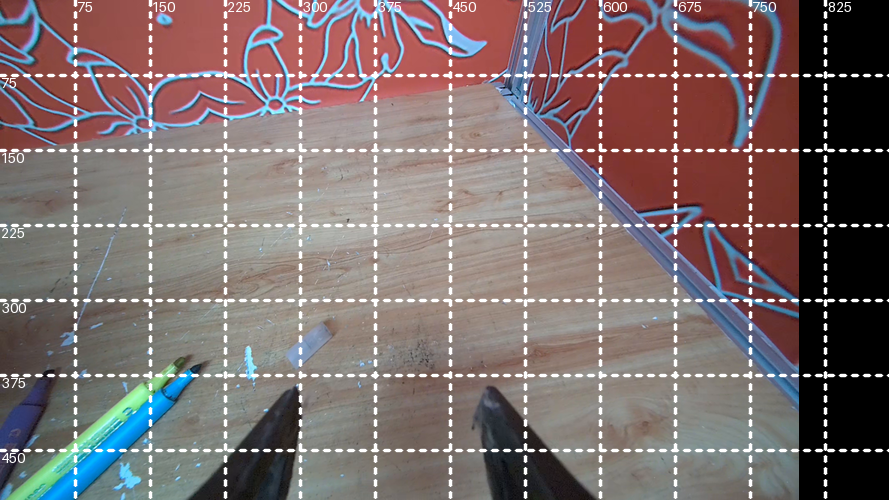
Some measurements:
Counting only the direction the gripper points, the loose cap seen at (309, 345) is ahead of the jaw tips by 105 millimeters.
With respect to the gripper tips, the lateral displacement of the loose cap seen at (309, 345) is 63 millimeters to the left.
